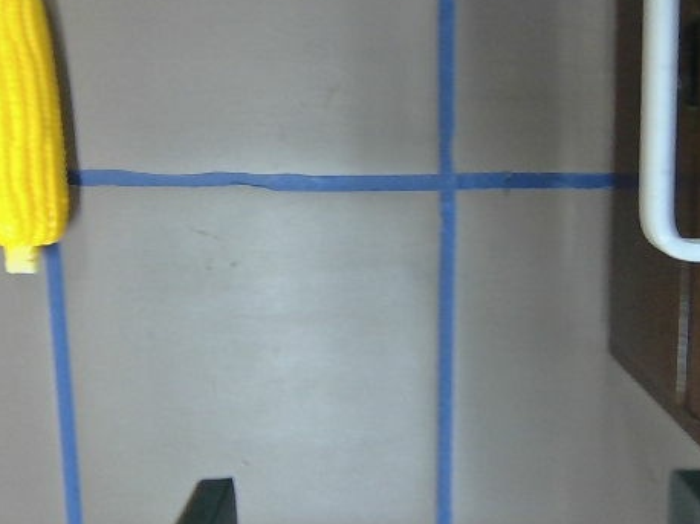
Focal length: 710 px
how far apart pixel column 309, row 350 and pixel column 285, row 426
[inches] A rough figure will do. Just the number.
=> 2
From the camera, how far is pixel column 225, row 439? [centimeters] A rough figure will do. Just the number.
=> 45
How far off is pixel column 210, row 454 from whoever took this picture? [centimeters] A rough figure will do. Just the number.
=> 45
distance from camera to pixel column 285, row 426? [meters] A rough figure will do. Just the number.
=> 0.44
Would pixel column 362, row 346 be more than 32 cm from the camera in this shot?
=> yes
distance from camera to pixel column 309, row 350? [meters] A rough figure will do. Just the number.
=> 0.43
